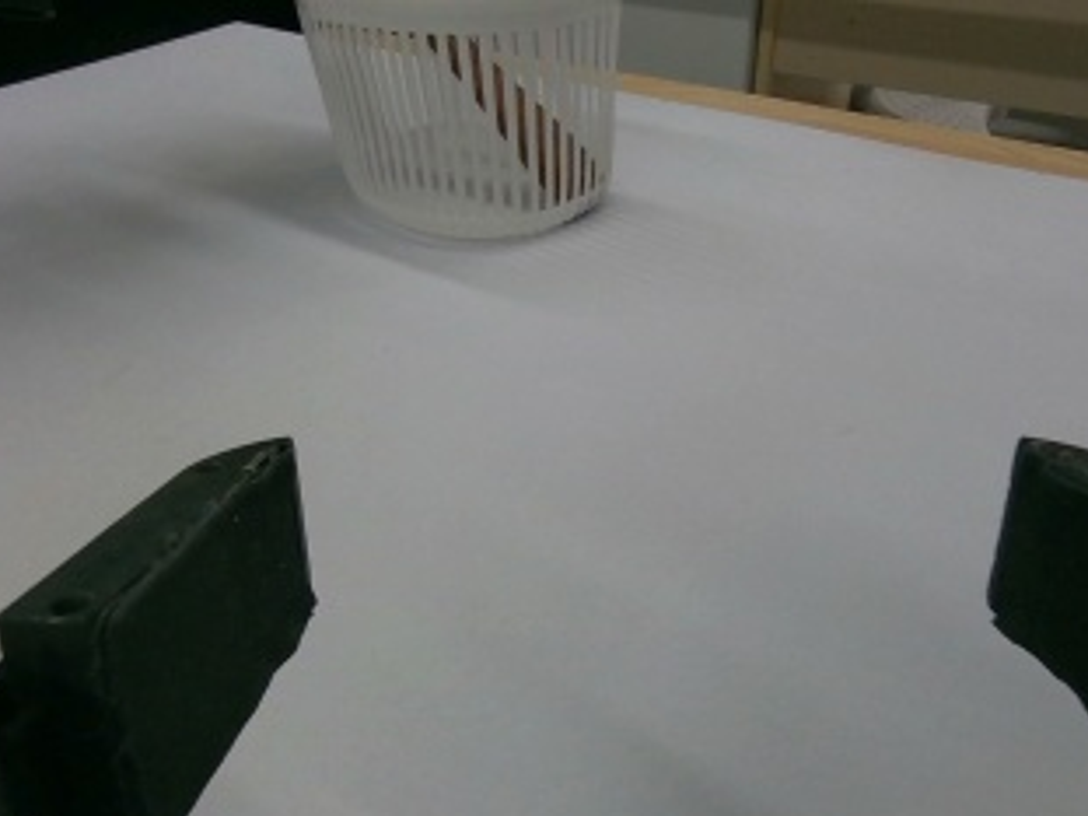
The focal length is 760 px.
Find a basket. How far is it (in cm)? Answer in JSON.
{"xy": [470, 82], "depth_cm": 27.3}
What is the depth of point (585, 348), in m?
0.26
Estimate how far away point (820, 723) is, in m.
0.16
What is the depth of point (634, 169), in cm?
37.7
